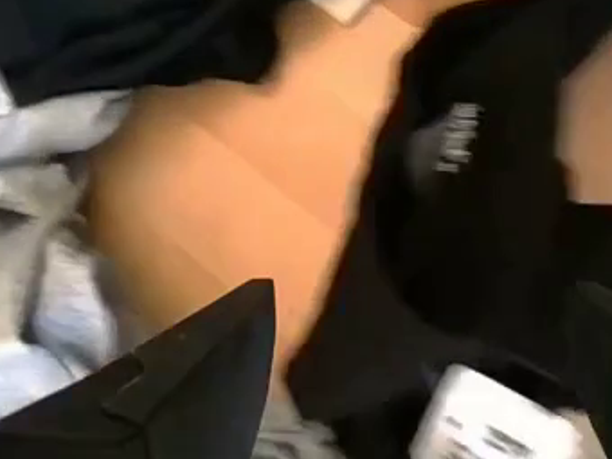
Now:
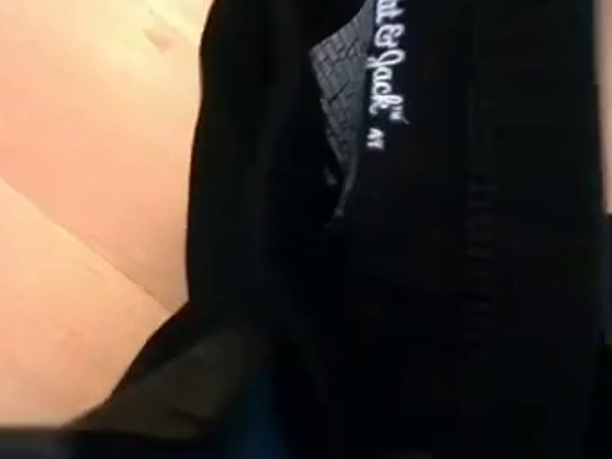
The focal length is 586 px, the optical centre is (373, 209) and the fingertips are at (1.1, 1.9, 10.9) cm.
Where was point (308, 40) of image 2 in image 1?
[417, 125]
